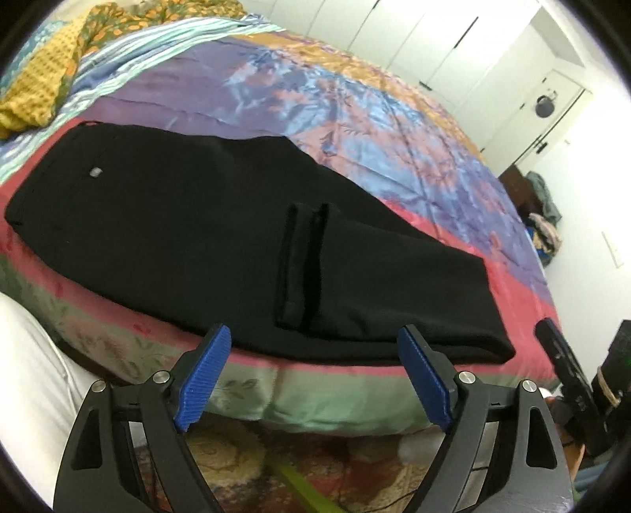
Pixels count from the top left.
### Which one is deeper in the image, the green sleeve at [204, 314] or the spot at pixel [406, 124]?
Green sleeve not found

### Point to a bed.
[355, 399]

### Taking depth into account, what's the distance between the spot at pixel [273, 77] and the spot at pixel [216, 224]?
About 18.5 in

